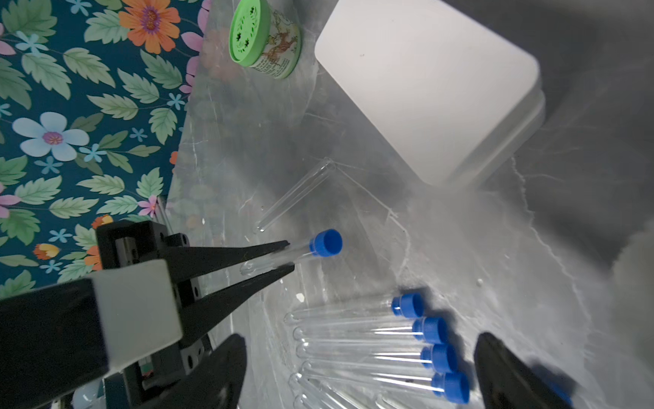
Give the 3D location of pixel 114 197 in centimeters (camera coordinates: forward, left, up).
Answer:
(63.7, 47.9, 1.5)

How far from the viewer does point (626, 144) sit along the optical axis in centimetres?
10.7

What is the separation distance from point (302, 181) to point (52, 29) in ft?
1.73

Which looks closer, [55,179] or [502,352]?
[502,352]

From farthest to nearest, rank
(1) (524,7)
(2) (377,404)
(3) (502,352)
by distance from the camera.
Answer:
1. (2) (377,404)
2. (1) (524,7)
3. (3) (502,352)

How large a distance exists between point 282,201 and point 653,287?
283 millimetres

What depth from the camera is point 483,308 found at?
14.7cm

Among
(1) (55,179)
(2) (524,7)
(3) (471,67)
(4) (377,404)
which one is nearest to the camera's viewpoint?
(3) (471,67)

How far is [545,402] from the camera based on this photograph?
0.06 meters

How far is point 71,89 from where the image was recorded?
0.52m

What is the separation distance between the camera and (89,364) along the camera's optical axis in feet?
0.30

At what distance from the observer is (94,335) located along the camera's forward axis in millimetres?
92

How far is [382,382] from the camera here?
194 mm

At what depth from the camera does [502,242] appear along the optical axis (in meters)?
0.14

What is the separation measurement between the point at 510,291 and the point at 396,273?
75 mm

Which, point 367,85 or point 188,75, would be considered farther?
point 188,75

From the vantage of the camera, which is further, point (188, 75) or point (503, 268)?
point (188, 75)

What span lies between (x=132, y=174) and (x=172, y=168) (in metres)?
0.08

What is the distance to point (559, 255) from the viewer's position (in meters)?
0.12

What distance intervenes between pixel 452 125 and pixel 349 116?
13.2 centimetres

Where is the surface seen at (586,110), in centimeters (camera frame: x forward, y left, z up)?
(11.8, -13.5, 4.6)

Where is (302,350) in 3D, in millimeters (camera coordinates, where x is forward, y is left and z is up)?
(262, 22, -137)

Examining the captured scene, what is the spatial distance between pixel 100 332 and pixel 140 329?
0.42 inches
